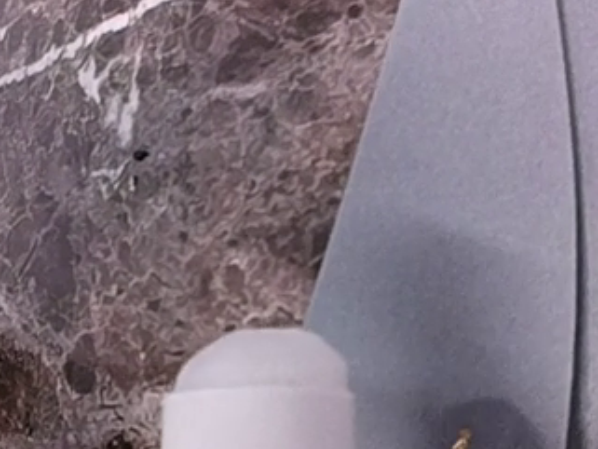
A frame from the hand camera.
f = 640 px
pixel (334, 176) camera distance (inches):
4.4
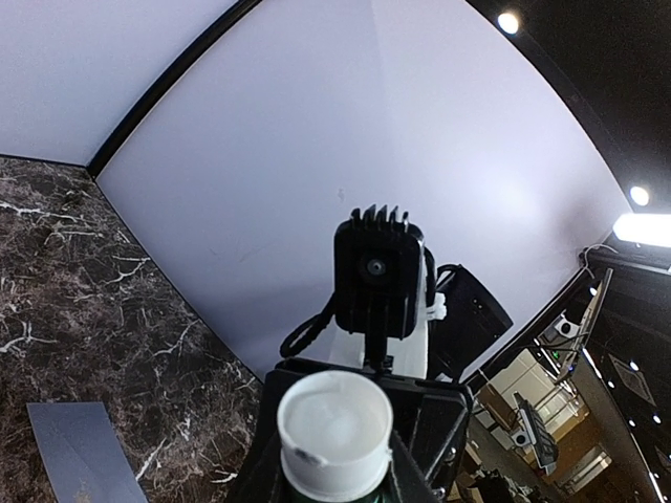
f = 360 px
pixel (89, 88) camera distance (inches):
23.1
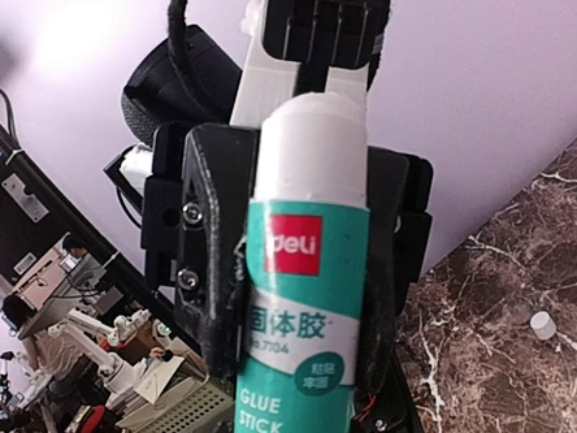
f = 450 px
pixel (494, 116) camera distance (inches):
26.3
